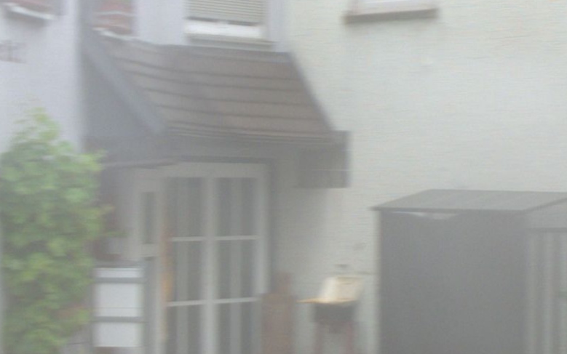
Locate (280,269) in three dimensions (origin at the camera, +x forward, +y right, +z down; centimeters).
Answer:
(2551, -3, 94)

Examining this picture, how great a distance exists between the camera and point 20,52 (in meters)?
18.7

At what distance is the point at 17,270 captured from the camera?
1868cm

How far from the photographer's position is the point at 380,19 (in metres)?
24.9

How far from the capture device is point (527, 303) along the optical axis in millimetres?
22288

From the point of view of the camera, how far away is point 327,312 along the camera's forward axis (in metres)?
25.3

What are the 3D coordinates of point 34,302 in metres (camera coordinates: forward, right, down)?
(18.91, -1.89, 0.95)

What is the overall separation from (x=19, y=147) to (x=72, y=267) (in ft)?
3.21

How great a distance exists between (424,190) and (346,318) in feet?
4.88

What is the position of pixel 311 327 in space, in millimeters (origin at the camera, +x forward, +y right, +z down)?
(25212, 277, 1515)

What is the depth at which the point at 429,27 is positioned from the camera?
24324mm

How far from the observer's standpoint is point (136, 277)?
2114cm

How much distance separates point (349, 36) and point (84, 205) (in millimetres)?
6840

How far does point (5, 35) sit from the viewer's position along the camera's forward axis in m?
18.3

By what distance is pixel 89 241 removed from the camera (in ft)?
62.2
